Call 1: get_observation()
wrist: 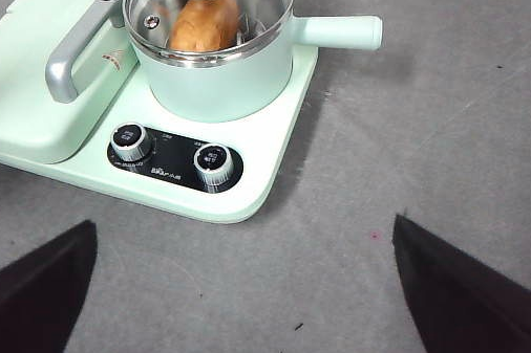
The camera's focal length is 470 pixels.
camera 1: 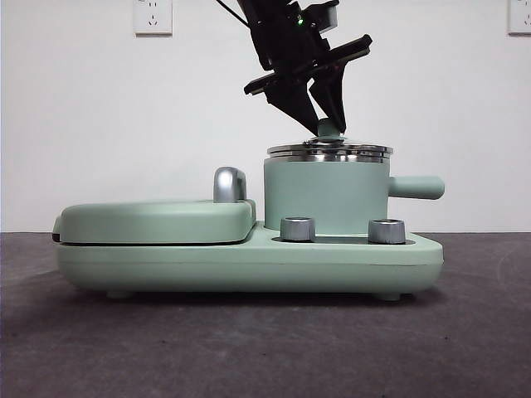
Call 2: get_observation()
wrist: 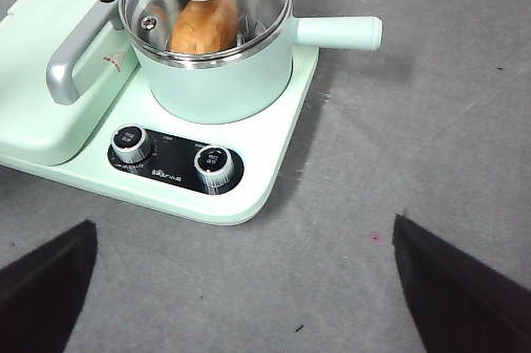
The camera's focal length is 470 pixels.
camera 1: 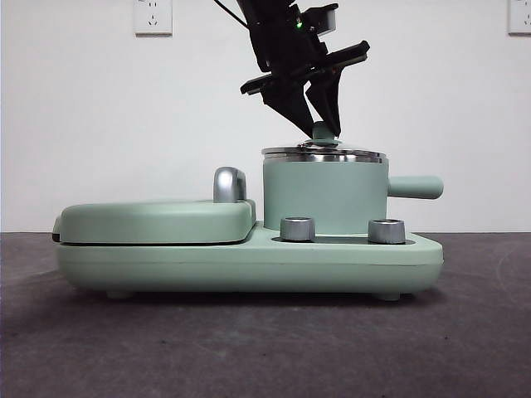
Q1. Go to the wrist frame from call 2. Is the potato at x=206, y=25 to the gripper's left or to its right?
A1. Pretty sure it's left.

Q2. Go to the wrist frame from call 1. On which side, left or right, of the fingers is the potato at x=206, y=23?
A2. My answer: left.

